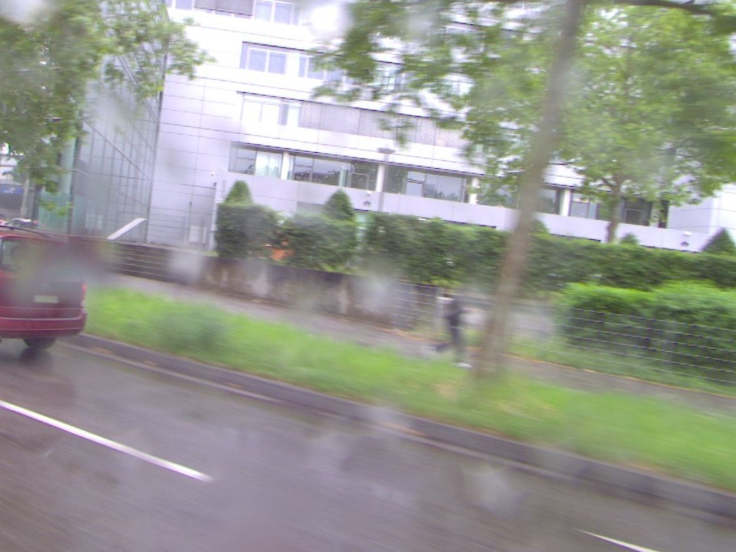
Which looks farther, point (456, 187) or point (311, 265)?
point (456, 187)

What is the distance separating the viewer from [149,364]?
8459mm

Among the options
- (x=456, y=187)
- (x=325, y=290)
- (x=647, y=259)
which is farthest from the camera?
(x=456, y=187)

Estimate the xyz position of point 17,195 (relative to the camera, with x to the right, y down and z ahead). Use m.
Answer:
(-14.55, -3.20, 25.54)

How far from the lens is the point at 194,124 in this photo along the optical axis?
4797 centimetres

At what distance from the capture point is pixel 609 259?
20865 millimetres

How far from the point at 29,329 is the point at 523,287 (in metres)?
6.16

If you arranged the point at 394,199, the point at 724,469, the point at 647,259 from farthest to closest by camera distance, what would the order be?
the point at 394,199 > the point at 647,259 > the point at 724,469

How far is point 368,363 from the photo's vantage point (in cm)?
999

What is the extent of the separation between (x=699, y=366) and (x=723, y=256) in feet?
40.9

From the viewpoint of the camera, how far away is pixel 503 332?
29.5 ft

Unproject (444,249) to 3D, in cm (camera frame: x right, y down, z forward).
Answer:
(219, -75, 2018)

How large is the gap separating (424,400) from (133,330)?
165 inches

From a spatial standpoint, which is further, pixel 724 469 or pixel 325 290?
pixel 325 290

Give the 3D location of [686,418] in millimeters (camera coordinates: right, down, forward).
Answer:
(3979, 1730, 9159)

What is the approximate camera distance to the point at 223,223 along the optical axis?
70.1 ft

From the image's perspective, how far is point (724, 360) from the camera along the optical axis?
15.7 m

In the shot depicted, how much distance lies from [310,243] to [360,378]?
11.8 meters

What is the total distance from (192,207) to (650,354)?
122ft

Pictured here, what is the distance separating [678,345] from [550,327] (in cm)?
387

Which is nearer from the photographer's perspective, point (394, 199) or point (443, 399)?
point (443, 399)

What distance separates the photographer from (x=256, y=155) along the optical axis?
50667 millimetres

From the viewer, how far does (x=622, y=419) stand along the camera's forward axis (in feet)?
27.2
